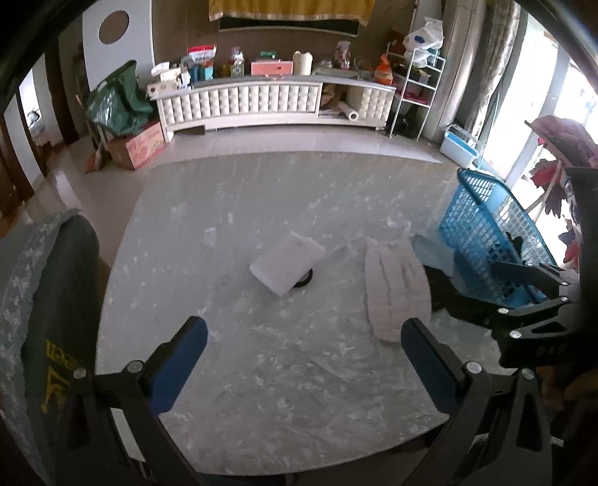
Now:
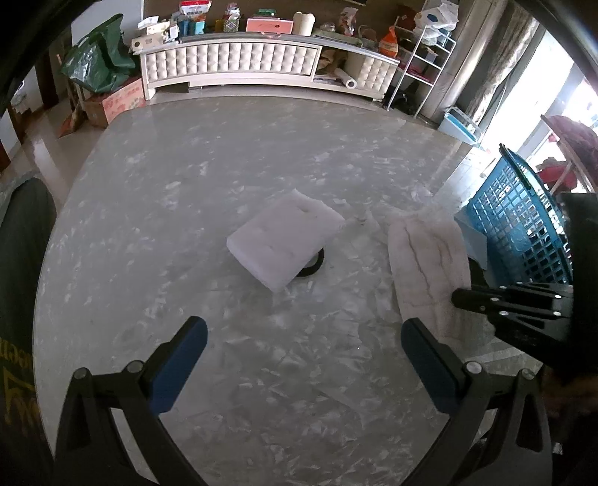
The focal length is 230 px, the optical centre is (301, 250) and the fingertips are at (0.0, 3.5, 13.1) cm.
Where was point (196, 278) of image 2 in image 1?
[231, 289]
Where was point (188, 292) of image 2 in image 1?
[226, 299]
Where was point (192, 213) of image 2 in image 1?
[226, 250]
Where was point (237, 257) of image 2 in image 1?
[257, 276]
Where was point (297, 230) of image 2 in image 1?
[294, 258]
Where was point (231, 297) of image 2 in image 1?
[253, 301]
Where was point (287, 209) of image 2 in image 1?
[287, 245]
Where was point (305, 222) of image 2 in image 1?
[299, 252]
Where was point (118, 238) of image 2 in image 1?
[174, 266]
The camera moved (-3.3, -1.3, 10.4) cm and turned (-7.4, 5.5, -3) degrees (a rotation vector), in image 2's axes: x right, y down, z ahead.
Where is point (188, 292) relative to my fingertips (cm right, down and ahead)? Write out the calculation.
Match in image 1: (226, 299)
Lens distortion: noticeable, but triangulation still works here
With the camera's turn undone = (226, 299) rotated by (7.4, -5.5, 3) degrees = (201, 265)
Parallax in y = 265 - 292 = -27 px
Pixels from centre = 265 - 250 = 15 px
Depth = (focal length · move down - pixels from centre · move ahead) / parallax = (230 · (-1.3) - 15 · 10.4) / (-27) = (-299 - 156) / (-27) = -455 / (-27) = 16.9 cm
Right of the camera ≈ -9.3 cm
Down from the camera ≈ 3.4 cm
Offset = (right, down, depth) - fingertips = (-9.3, 3.4, 16.9) - (0.0, 3.5, 13.1) = (-9.3, -0.1, 3.8) cm
Between the fingers? no
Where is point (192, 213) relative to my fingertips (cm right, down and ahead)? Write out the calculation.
Match in image 1: (226, 250)
Lens distortion: small
With the camera's turn undone = (226, 250) rotated by (7.4, -5.5, 3) degrees = (201, 215)
Parallax in x = 201 - 192 = 9 px, too small to triangulate
Depth ≈ 19.5 cm
Right of the camera ≈ -10.2 cm
Down from the camera ≈ -3.4 cm
Offset = (right, down, depth) - fingertips = (-10.2, -3.4, 19.5) - (0.0, 3.5, 13.1) = (-10.2, -6.9, 6.4) cm
Between the fingers? no
